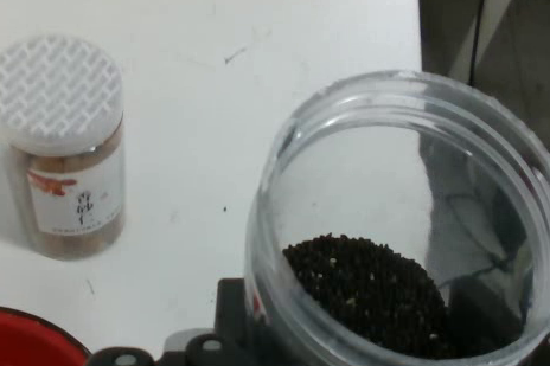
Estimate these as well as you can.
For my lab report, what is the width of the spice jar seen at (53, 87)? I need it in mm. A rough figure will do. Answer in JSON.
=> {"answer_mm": 59}
